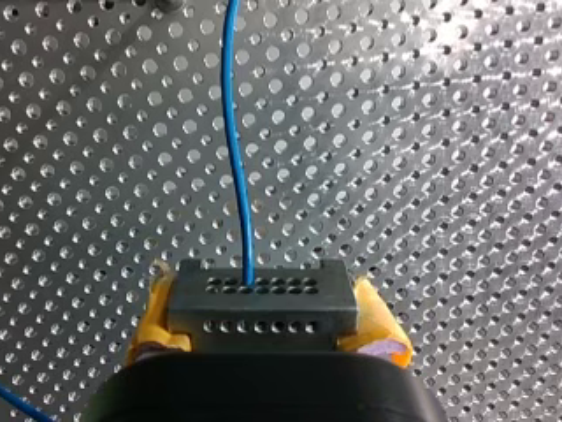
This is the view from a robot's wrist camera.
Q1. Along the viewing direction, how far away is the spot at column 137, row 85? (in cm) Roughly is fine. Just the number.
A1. 35

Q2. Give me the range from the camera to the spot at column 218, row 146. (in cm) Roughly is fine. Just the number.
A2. 36

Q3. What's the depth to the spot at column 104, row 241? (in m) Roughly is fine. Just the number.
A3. 0.37

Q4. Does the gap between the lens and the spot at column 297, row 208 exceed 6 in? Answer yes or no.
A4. yes

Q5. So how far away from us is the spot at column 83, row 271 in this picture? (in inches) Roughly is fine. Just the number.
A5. 15

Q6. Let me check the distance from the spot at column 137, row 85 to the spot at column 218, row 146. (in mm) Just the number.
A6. 66

